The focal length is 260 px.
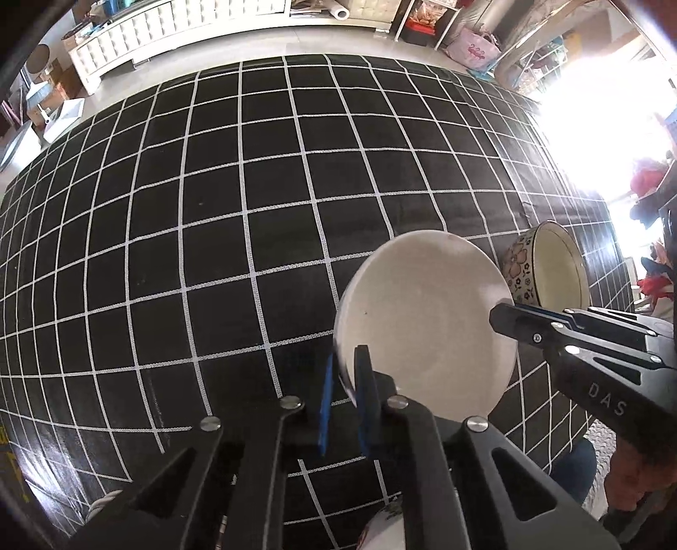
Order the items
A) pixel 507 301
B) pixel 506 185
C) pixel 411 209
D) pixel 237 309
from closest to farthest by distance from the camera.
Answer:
pixel 507 301 → pixel 237 309 → pixel 411 209 → pixel 506 185

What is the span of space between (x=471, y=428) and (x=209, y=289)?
16.2cm

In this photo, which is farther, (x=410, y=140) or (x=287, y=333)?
(x=410, y=140)

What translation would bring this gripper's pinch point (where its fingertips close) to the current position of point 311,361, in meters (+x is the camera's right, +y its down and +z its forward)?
(-0.020, 0.015, 0.030)

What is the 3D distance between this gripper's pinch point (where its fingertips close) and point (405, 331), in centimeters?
4.3

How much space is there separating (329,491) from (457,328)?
0.478 feet

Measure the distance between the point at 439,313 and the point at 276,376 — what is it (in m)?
0.11

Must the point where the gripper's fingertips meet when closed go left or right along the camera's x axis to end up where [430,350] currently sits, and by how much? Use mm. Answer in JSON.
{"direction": "right", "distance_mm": 54}

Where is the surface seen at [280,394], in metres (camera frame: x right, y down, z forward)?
(-0.040, 0.071, 0.152)

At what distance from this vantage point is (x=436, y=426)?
6.4cm

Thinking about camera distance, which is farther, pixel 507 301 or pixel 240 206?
pixel 240 206

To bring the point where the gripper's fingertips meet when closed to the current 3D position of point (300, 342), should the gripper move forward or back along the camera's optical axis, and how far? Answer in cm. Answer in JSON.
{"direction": "forward", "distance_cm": 3.1}

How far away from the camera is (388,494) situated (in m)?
0.15

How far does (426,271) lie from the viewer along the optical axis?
14.7cm

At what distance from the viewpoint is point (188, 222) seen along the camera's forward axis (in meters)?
0.16

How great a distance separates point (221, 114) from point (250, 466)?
259 millimetres

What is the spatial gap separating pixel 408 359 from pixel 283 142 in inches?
7.48

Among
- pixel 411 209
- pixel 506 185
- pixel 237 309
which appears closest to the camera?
pixel 237 309

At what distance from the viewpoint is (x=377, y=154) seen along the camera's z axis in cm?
20.4

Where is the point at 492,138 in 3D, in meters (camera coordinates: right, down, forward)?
(0.190, -0.184, 0.251)

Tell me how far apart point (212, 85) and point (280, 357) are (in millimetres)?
279

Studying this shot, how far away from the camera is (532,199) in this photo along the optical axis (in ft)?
0.80

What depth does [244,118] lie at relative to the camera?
7.35 inches

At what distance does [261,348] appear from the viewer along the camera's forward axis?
0.510ft

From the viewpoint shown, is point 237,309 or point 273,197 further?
point 273,197

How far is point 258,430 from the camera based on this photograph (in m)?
0.06

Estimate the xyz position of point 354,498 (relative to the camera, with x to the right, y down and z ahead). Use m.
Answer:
(0.009, 0.159, 0.143)
